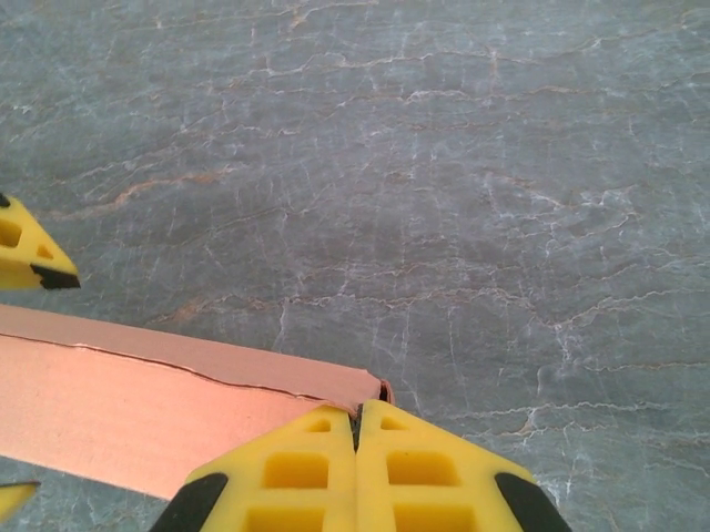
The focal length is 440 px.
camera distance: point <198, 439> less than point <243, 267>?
Yes.
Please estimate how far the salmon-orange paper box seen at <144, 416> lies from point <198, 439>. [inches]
0.7 inches.
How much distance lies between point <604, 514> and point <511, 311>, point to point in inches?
3.7 inches.
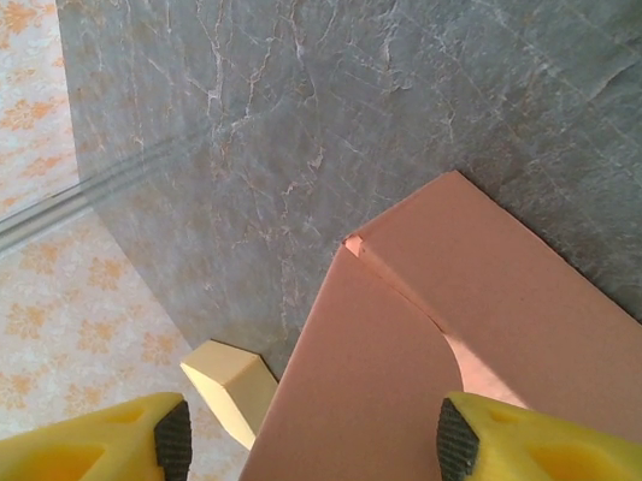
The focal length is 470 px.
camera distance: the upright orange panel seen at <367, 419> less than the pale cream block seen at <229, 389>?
Yes.
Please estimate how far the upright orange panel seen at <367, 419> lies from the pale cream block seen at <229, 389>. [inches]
12.4 inches.
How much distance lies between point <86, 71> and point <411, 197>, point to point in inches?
12.3 inches.
